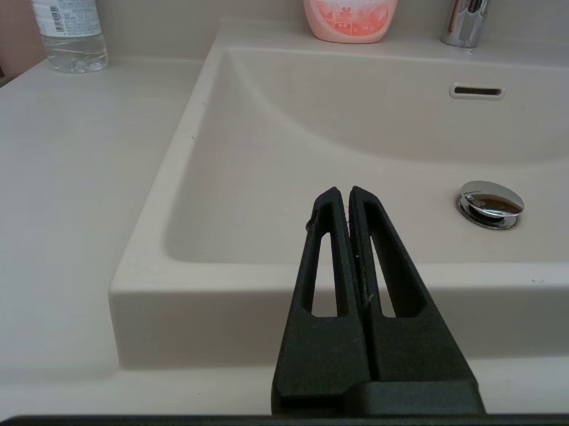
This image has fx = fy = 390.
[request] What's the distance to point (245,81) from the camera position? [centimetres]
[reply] 41.3
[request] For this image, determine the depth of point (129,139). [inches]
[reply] 14.0
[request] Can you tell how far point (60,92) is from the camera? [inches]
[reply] 16.9
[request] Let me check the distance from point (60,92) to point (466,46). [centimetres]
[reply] 47.2
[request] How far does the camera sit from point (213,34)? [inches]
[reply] 20.0
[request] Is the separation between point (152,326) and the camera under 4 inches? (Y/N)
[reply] N
